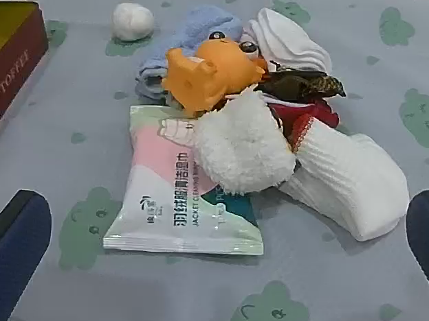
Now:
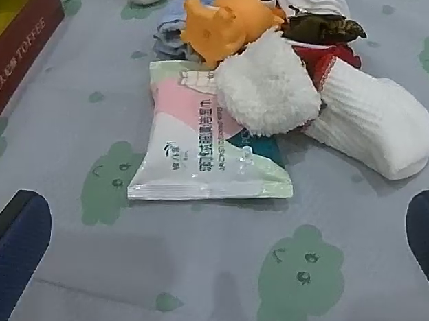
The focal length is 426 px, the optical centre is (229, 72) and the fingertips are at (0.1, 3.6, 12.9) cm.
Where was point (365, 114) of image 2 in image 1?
[339, 177]
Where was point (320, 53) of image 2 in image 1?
[298, 112]
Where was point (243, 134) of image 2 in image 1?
[217, 191]
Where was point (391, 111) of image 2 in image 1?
[365, 174]
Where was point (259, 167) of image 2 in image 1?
[232, 225]
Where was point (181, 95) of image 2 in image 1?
[159, 146]
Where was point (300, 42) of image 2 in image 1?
[279, 100]
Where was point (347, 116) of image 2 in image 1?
[321, 178]
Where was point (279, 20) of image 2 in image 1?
[260, 71]
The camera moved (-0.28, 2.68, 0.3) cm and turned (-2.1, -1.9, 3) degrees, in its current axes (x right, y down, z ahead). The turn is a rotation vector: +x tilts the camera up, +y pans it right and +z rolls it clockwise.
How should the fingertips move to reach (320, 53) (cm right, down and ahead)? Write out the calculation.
In image 1: (298, 112)
Lens distortion: small
Without the rotation = (298, 112) rotated by (2.1, 1.9, -3) degrees = (314, 92)
Parallax in y = 92 − 53 = 39 px
Pixels from centre = 92 − 72 = 20 px
Depth = (focal length × move down − pixels from centre × move ahead) ÷ parallax = (426 × 2.68 − 20 × 0.3) ÷ 39 = (1141.68 − 6) ÷ 39 = 1135.68 ÷ 39 = 29.1 cm
Right of the camera = (x − centre x) × depth ÷ focal length = (320 − 229) × 29.1 ÷ 426 = 6.2 cm
Down from the camera = (y − centre y) × depth ÷ focal length = (53 − 72) × 29.1 ÷ 426 = -1.3 cm
Offset = (right, down, depth) − fingertips = (6.2, -1.3, 29.1) − (0.1, 3.6, 12.9) = (6.1, -4.9, 16.2) cm
Would the fingertips close on that exact spot? no
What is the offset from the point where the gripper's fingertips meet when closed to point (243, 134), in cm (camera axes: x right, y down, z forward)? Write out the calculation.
In image 1: (217, 191)
Lens distortion: too large to triangulate
Depth by eye ≈ 25.7 cm
Right of the camera = (x − centre x) × depth ÷ focal length = (243 − 229) × 25.7 ÷ 426 = 0.8 cm
Down from the camera = (y − centre y) × depth ÷ focal length = (134 − 72) × 25.7 ÷ 426 = 3.7 cm
Offset = (right, down, depth) − fingertips = (0.8, 3.7, 25.7) − (0.1, 3.6, 12.9) = (0.7, 0.1, 12.8) cm
Would the fingertips close on that exact spot? no
